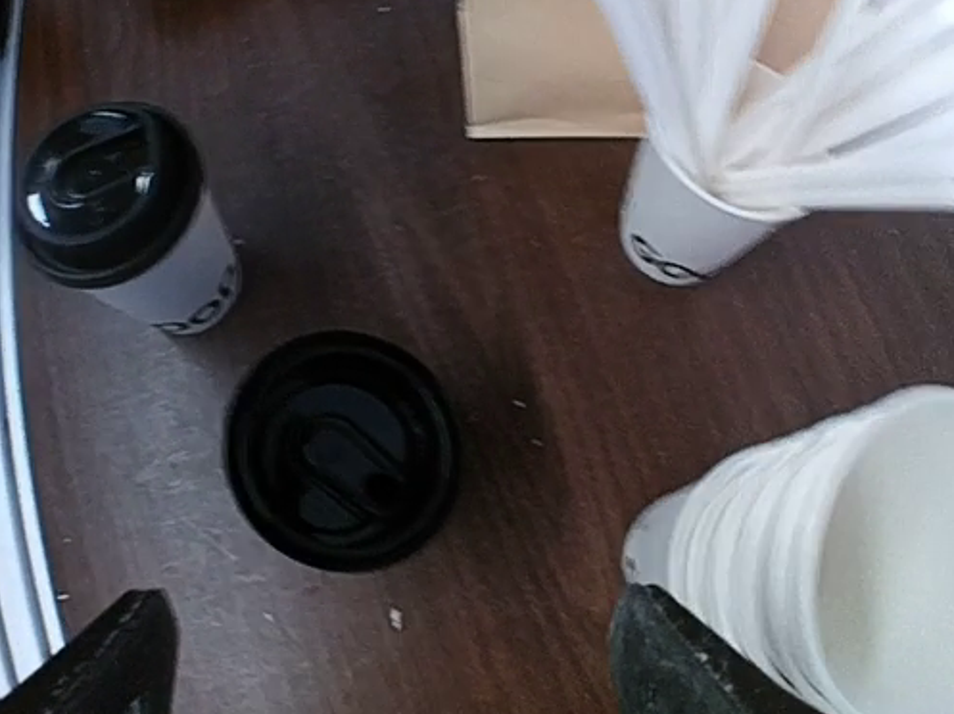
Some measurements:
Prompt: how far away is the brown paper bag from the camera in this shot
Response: 31.7 cm.

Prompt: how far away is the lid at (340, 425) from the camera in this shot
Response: 24.7 cm.

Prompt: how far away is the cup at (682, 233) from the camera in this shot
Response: 27.7 cm.

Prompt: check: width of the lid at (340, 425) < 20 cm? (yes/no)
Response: Yes.

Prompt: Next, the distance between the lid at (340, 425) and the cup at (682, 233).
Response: 17.5 cm.

